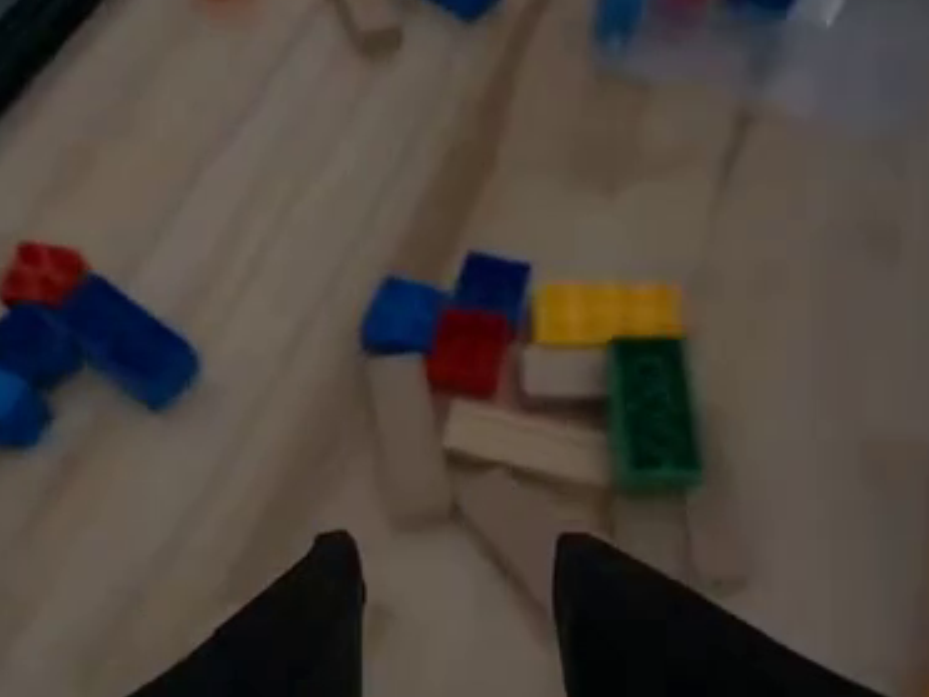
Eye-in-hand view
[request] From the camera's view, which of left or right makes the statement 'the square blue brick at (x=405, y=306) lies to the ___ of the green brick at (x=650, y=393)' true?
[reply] left
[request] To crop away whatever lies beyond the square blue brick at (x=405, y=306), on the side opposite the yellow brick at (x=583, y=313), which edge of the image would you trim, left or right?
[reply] left
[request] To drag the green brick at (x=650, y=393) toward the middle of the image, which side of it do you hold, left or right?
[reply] left
